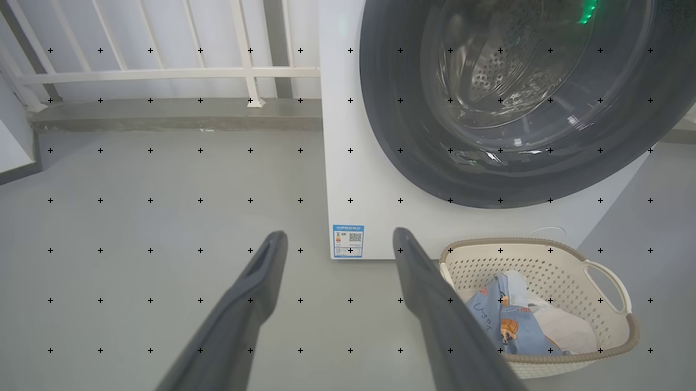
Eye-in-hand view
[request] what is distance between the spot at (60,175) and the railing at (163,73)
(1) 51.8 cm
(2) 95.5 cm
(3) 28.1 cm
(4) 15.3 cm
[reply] 1
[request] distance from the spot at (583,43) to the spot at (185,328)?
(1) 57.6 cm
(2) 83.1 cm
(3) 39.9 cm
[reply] 2
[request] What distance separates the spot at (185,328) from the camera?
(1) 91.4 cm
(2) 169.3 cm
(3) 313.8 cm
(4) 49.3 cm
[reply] 4
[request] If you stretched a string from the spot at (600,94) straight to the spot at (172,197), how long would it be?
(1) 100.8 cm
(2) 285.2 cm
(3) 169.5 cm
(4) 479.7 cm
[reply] 1
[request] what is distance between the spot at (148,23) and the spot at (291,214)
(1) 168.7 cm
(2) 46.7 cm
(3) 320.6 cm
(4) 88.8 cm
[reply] 4
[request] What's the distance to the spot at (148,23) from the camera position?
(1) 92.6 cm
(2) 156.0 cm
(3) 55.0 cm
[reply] 1
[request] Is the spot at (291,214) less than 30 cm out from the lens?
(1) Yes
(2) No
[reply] 2
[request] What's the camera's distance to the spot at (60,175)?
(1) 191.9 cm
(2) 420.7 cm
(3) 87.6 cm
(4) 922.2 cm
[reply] 3
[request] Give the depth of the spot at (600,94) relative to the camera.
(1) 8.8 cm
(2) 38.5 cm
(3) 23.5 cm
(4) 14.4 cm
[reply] 2
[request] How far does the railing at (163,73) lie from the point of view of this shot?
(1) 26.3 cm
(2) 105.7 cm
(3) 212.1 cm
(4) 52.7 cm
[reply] 2
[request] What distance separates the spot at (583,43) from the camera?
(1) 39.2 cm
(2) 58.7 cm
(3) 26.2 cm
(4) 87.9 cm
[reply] 1
